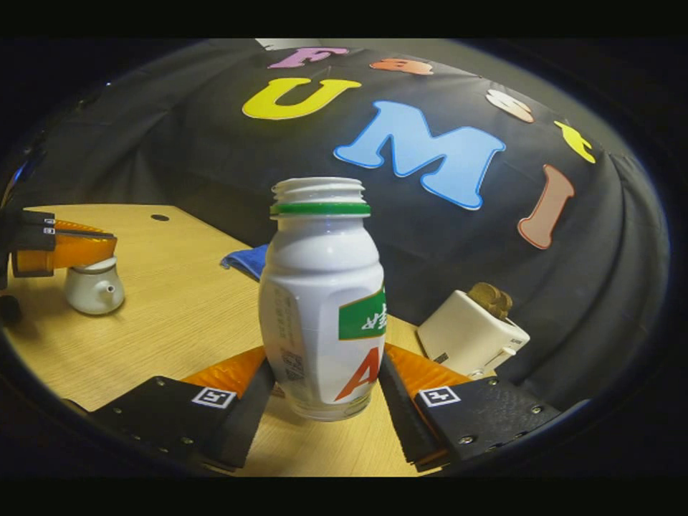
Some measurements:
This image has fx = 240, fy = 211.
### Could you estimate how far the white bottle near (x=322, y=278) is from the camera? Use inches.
3.3

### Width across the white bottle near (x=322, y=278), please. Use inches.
2.0

